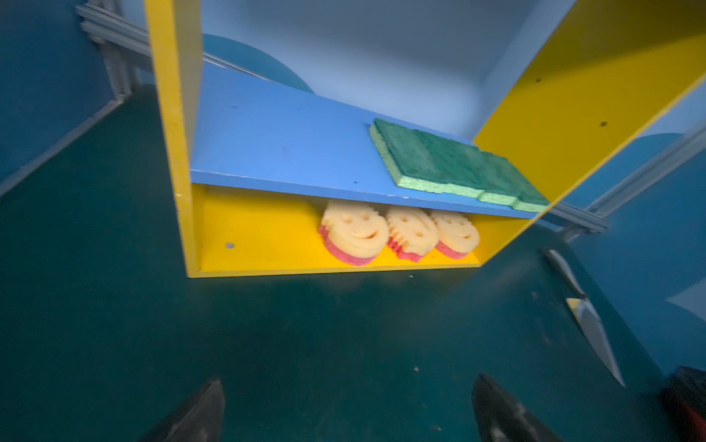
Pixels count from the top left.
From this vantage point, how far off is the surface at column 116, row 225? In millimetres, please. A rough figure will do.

281 millimetres

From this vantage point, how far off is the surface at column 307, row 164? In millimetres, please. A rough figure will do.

241 millimetres

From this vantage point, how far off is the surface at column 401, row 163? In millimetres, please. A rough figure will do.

281 millimetres

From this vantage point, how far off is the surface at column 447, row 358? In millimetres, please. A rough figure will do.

343 millimetres

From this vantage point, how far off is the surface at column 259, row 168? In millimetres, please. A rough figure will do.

211 millimetres

